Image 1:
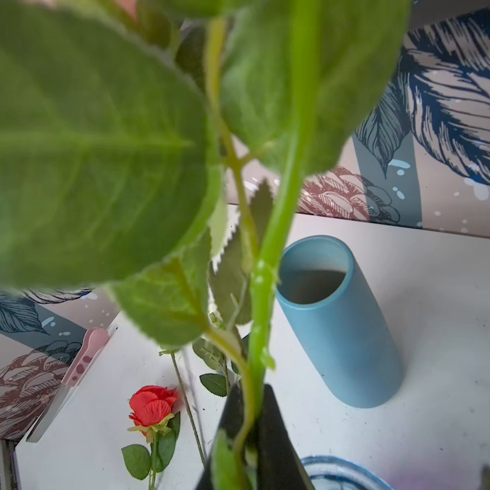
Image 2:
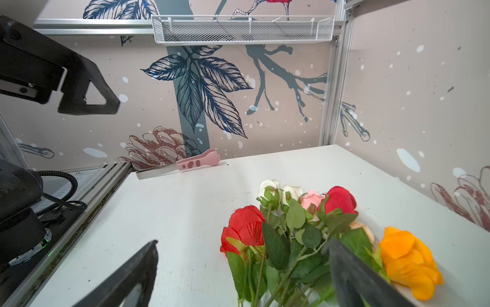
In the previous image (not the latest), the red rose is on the left.
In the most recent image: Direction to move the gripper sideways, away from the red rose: left.
